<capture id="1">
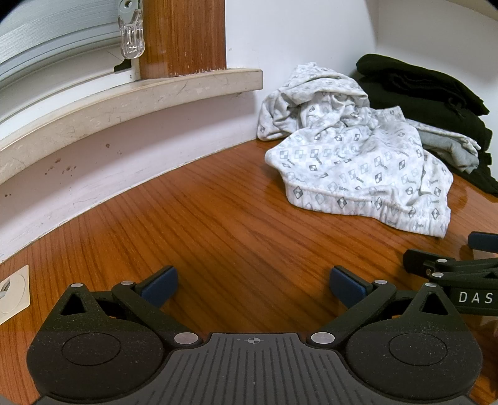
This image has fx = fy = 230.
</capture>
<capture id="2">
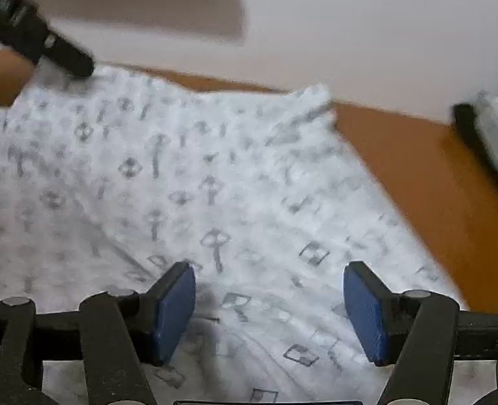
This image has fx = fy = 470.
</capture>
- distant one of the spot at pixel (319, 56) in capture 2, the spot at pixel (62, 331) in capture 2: The spot at pixel (319, 56) in capture 2.
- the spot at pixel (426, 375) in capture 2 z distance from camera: 67 mm.
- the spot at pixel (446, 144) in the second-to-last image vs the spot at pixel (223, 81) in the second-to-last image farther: The spot at pixel (446, 144) in the second-to-last image.
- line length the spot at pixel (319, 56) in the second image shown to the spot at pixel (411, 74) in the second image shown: 94 mm.
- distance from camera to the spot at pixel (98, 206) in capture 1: 225 mm.
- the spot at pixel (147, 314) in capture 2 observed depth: 101 mm.
